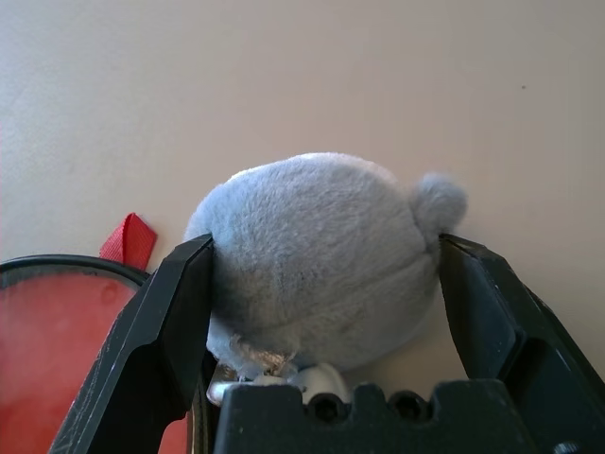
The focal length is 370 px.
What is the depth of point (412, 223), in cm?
12.1
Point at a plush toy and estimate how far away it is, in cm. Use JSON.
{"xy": [312, 255], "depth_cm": 11.6}
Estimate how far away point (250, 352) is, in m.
0.12
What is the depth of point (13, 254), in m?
0.21
